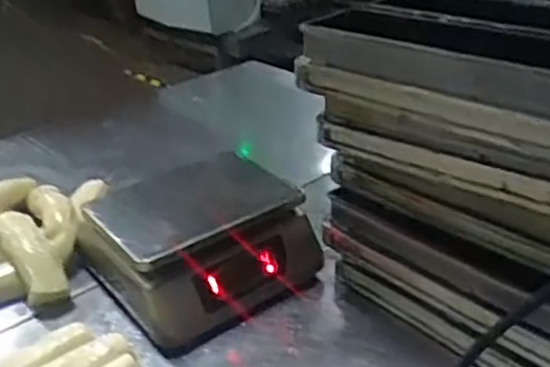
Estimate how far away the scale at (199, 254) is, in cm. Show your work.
Edge pixels: (108, 291), (299, 189)
True span ≈ 27.2 cm
Apparent span = √((299 - 108)² + (291 - 189)²) = 217 px
Focal length ≈ 670 px
Depth = focal length × true span / apparent span = 670 × 27.2 / 217 = 84.0 cm
